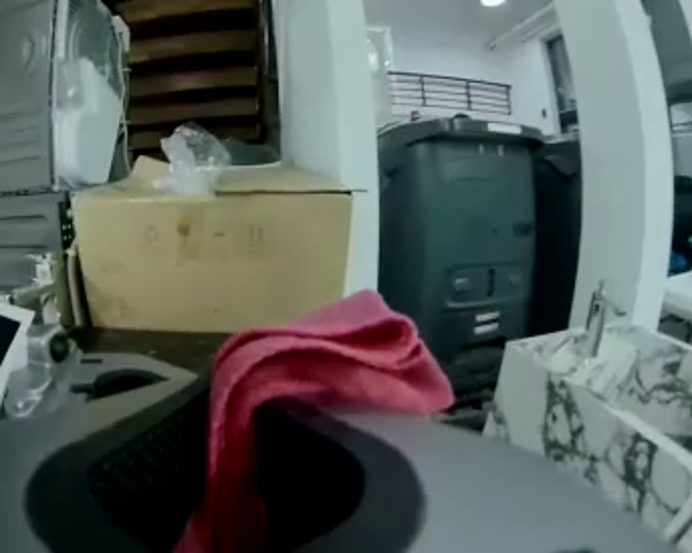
[request] Are the camera and point (x=241, y=120) separated by more than 100 in? Reply YES or NO.
[reply] NO
[request] what is distance between the red cloth at pixel (x=293, y=388) and point (x=337, y=116)
A rough figure will do.
[reply] Straight line: 28 in.
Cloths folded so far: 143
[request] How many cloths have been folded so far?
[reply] 143 cloths
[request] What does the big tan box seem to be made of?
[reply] Cardboard
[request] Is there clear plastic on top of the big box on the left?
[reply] Yes, there is.
[request] How far back from the lens is the red cloth at pixel (x=293, y=388)? A rough figure will do.
[reply] 4 in, roughly.
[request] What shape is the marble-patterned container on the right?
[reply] It is boxy, with straight edges and flat sides.
